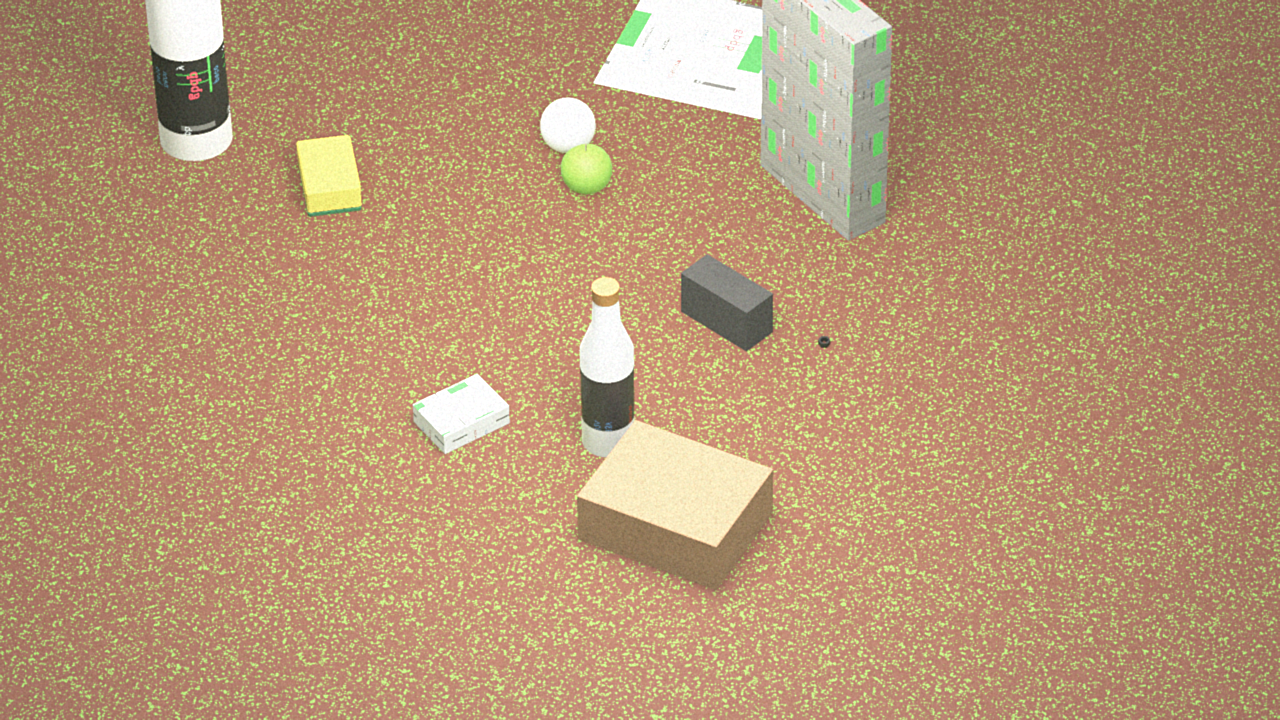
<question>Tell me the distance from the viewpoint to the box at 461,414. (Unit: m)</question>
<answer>5.13</answer>
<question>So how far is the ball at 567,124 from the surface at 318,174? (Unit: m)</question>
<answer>0.31</answer>
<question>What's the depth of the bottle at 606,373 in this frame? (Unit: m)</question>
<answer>5.03</answer>
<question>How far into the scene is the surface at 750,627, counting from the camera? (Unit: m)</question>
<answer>4.92</answer>
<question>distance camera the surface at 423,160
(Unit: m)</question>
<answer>5.50</answer>
